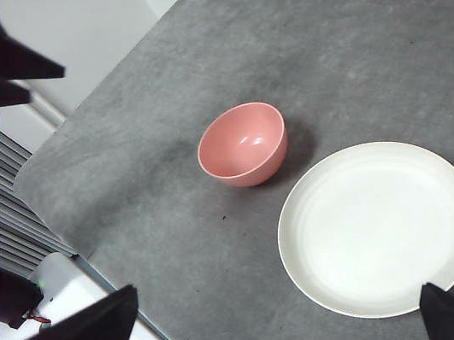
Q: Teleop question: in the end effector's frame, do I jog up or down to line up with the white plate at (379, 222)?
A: down
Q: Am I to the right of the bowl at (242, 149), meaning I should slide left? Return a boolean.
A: true
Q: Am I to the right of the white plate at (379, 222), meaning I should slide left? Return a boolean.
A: false
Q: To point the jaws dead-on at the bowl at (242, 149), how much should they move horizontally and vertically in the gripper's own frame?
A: 5.1 centimeters left, 5.2 centimeters down
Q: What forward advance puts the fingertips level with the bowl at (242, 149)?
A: 43.0 centimeters
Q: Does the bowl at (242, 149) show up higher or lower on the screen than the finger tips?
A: higher
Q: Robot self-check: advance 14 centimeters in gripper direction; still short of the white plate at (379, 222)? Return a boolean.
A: true
